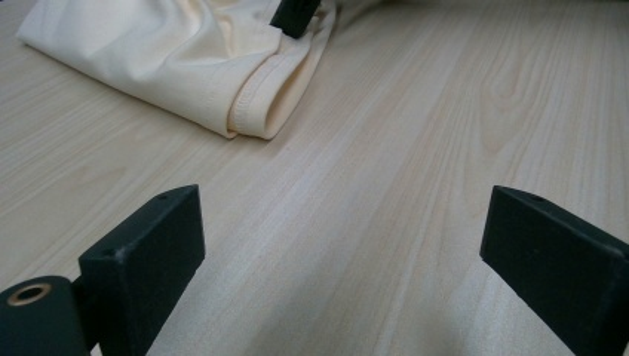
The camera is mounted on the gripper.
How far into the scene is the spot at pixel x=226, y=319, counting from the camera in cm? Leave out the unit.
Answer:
11.8
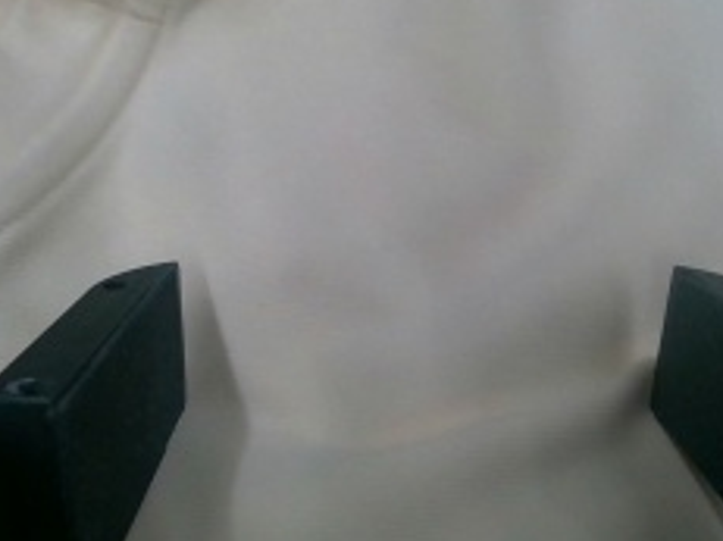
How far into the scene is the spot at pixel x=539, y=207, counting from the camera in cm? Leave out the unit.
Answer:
11.4
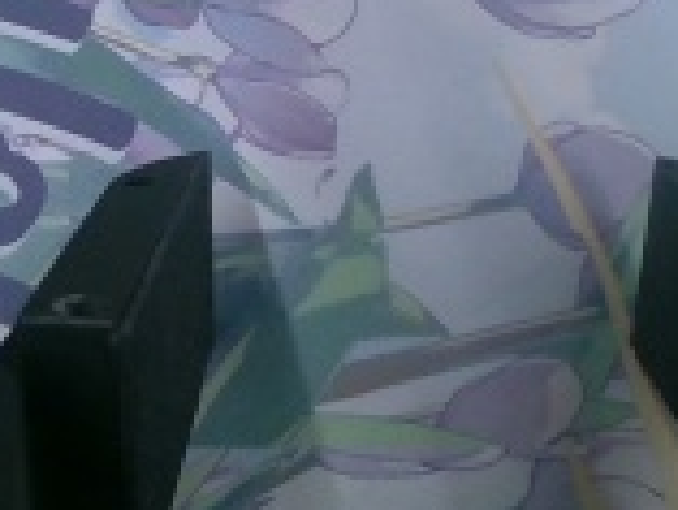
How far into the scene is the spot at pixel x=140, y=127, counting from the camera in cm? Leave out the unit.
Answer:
9.9
